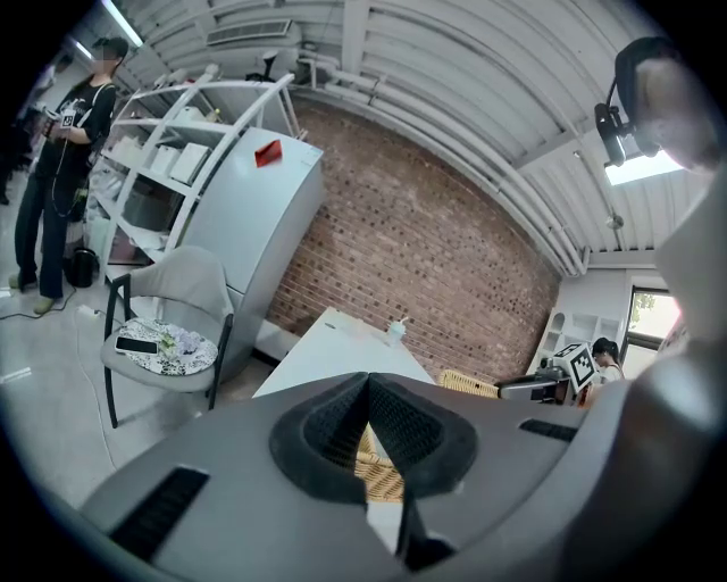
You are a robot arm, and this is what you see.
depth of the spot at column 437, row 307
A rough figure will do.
About 1.5 meters
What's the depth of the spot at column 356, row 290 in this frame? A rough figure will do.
About 1.4 meters
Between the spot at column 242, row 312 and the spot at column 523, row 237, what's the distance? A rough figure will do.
About 2.9 meters
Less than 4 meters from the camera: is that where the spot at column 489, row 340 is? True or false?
True
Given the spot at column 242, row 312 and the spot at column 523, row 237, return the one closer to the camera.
The spot at column 242, row 312
